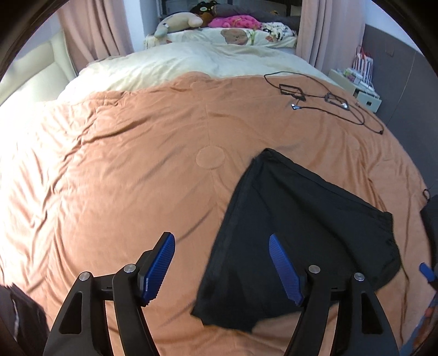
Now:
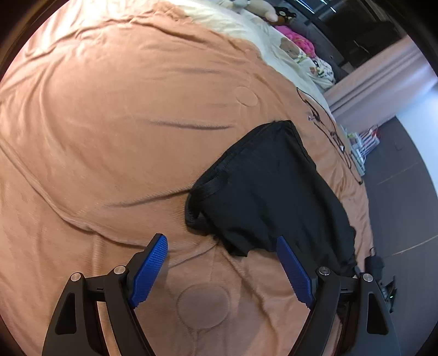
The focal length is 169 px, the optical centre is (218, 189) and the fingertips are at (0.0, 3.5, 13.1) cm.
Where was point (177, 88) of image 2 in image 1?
[149, 203]
